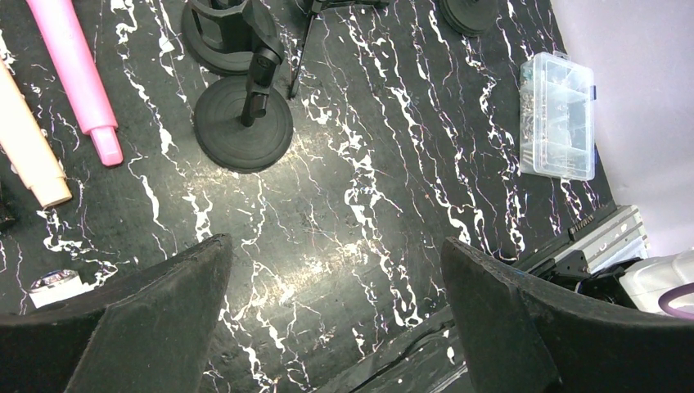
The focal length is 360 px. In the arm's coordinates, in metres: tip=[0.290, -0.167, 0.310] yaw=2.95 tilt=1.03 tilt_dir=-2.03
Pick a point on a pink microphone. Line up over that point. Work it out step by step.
Pink microphone: at (75, 83)
Going straight down, the gripper lands at: (239, 237)
Error right in the picture ≈ -0.163 m
Error up in the picture ≈ 0.149 m
Picture right, in the arm's axes = (cos(yaw), sin(yaw)) = (cos(2.95), sin(2.95)) = (-0.982, 0.190)
Picture up, in the arm's axes = (-sin(yaw), cos(yaw)) = (-0.190, -0.982)
Move = error right · picture right + error up · picture up = -0.163 · (-0.982, 0.190) + 0.149 · (-0.190, -0.982) = (0.132, -0.177) m
New position = tip + move = (0.290, -0.167) + (0.132, -0.177) = (0.422, -0.344) m
Length of the move = √(0.132² + (-0.177)²) = 0.221 m
Lined up before moving (within 0.02 m)? 0.221 ≥ 0.02, so no
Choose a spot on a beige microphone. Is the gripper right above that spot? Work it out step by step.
Beige microphone: at (22, 141)
Going straight down, the gripper lands at: (239, 237)
Error right in the picture ≈ -0.201 m
Error up in the picture ≈ 0.088 m
Picture right, in the arm's axes = (cos(yaw), sin(yaw)) = (cos(2.95), sin(2.95)) = (-0.982, 0.190)
Picture up, in the arm's axes = (-sin(yaw), cos(yaw)) = (-0.190, -0.982)
Move = error right · picture right + error up · picture up = -0.201 · (-0.982, 0.190) + 0.088 · (-0.190, -0.982) = (0.181, -0.125) m
New position = tip + move = (0.290, -0.167) + (0.181, -0.125) = (0.471, -0.292) m
Length of the move = √(0.181² + (-0.125)²) = 0.220 m
Lined up (within 0.02 m)? 0.220 ≥ 0.02, so no
